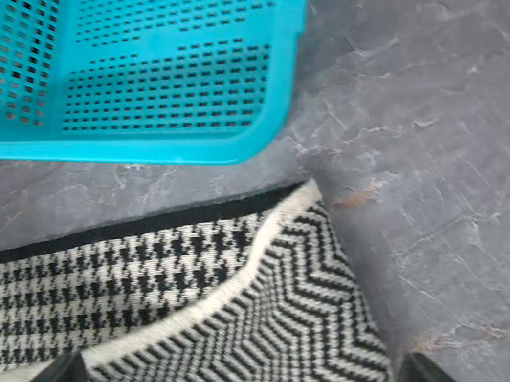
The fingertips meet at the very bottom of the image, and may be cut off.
Query: in gripper-cam coordinates, is the turquoise basket located at (x=123, y=24) an up move or a down move?
Result: up
Query: Figure out whether the turquoise basket located at (x=123, y=24) lies left or right of the hand.
Result: left
Query: How far should I advance the hand so its fingertips are level with the turquoise basket located at (x=123, y=24)? No need to be exact. Say it as you would aloud.
Result: three hundred twenty-eight millimetres
